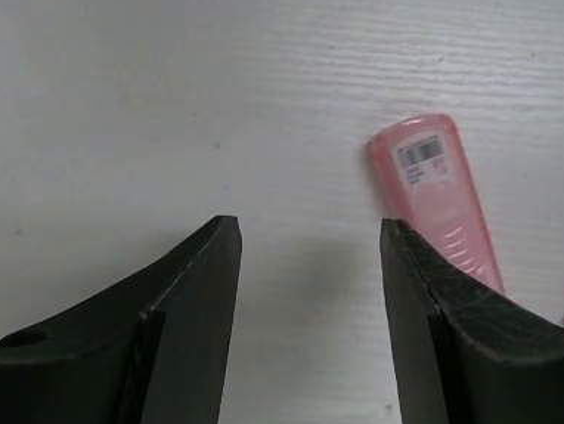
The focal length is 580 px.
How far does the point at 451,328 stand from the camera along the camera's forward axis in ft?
0.251

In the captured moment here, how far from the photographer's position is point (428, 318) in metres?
0.082

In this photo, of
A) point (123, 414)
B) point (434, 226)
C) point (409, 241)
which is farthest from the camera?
point (434, 226)

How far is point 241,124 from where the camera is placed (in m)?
0.178

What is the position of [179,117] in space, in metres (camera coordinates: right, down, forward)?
(-0.031, -0.029, 0.178)

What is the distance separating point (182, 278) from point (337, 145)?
9.0 centimetres

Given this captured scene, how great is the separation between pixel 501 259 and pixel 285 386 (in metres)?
0.079

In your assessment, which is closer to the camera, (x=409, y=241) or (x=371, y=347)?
(x=409, y=241)

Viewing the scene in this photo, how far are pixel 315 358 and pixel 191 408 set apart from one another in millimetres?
84

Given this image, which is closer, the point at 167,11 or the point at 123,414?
the point at 123,414

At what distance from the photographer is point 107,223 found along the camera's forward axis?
0.180 metres

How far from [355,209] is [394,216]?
0.013m

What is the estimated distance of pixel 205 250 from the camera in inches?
4.67

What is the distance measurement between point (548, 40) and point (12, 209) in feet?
0.577

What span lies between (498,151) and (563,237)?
0.036 metres

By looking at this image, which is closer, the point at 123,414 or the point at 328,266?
the point at 123,414

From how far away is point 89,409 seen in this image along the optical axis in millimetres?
63

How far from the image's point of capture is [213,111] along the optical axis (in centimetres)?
17.8

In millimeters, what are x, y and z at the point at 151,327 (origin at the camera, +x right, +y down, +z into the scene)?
(-18, 16, 85)

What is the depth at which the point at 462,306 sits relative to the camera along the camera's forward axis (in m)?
0.086

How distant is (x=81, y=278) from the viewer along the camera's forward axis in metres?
0.181

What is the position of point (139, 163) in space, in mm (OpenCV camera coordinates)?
(-43, -15, 179)

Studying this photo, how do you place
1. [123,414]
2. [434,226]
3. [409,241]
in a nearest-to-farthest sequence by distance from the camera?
[123,414]
[409,241]
[434,226]
